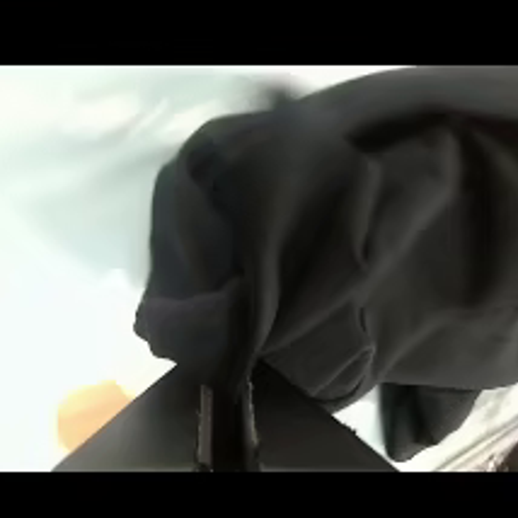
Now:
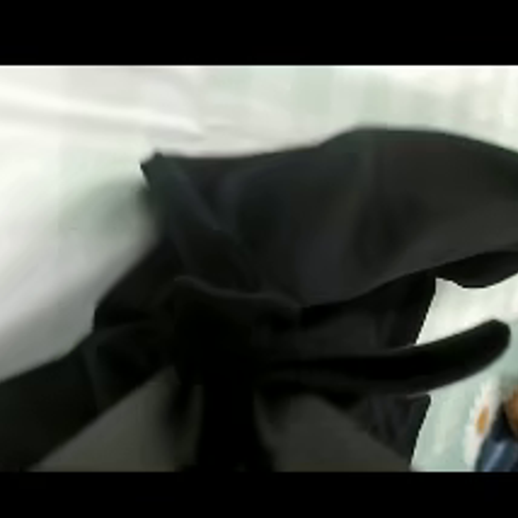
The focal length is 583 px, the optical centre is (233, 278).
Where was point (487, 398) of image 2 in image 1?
out of view
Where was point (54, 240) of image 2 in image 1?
out of view
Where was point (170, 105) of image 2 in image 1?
out of view
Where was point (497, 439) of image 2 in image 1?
out of view
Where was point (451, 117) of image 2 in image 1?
out of view
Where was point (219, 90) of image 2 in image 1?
out of view
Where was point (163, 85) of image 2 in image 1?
out of view
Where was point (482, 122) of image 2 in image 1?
out of view
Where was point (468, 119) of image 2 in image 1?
out of view
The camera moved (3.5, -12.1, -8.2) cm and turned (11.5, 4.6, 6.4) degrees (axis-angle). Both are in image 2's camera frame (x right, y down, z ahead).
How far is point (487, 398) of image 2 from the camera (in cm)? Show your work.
In image 1: out of view, so can't triangulate
Estimated depth ≈ 74.9 cm
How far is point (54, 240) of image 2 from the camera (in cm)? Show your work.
In image 1: out of view, so can't triangulate
Estimated depth ≈ 25.8 cm
